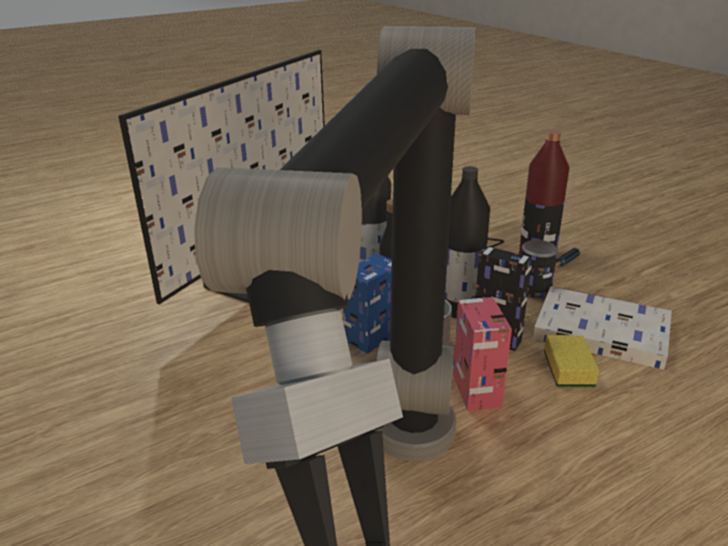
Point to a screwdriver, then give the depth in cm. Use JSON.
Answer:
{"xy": [568, 257], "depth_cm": 153.1}

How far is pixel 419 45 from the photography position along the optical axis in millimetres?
772

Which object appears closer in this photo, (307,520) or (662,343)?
(307,520)

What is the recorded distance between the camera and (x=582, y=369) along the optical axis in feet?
3.742

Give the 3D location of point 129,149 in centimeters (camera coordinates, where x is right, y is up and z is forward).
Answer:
(-39.6, 20.8, 110.3)

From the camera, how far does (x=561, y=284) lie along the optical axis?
1.465 meters

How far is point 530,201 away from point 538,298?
226 mm

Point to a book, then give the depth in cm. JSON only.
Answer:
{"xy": [608, 326], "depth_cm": 126.8}

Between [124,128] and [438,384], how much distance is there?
0.659 m

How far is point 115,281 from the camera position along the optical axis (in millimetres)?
1503

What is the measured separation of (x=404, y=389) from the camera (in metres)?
0.964

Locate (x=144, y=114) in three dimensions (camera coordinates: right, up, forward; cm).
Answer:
(-37.4, 27.0, 111.1)

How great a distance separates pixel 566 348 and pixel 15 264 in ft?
4.209

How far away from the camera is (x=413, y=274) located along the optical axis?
0.897m

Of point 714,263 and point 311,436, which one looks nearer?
point 311,436

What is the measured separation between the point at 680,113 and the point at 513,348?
71.66 inches

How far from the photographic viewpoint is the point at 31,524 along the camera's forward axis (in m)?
0.920

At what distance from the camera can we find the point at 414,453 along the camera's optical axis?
1000 millimetres

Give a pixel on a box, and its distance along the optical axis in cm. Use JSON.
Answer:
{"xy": [369, 305], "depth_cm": 120.2}

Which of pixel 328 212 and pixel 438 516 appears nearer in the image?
pixel 328 212
